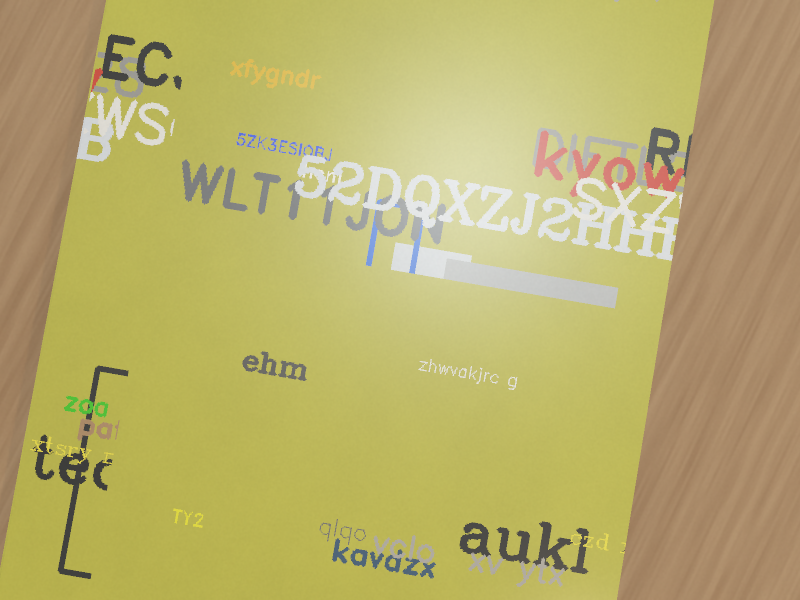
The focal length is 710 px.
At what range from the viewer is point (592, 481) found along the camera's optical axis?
19.0 centimetres

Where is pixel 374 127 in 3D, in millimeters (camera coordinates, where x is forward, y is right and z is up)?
(192, -7, 47)

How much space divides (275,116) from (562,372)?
104 mm

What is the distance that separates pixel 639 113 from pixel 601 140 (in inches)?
0.50

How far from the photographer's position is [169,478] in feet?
0.622

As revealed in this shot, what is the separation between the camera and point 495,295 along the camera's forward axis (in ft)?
0.627

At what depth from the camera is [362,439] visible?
19.0cm

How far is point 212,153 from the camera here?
19.2cm

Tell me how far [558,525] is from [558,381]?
1.52 inches

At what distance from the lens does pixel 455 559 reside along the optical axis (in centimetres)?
18.9

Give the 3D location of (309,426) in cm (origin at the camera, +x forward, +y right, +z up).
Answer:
(19.0, -2.4, -3.4)

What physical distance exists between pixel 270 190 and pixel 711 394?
0.142 meters

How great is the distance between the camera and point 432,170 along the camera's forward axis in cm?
19.2

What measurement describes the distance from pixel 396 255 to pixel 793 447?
132mm

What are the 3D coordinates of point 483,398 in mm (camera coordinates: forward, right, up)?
(190, 22, -27)

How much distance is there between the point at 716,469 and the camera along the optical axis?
21.0cm

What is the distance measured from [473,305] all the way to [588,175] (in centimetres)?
4.7

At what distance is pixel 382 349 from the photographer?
0.625 ft
